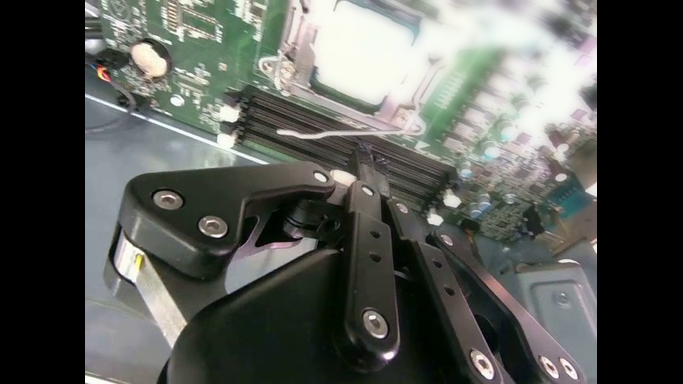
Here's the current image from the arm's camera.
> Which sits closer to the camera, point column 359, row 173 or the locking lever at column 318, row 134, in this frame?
Point column 359, row 173.
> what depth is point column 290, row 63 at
0.170 metres.
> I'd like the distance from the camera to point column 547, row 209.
0.212 metres.
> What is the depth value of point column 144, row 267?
0.069 metres.
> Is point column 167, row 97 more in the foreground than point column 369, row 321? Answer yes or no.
No.
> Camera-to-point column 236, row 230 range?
0.073 metres.
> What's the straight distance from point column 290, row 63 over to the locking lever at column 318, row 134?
0.048 metres.
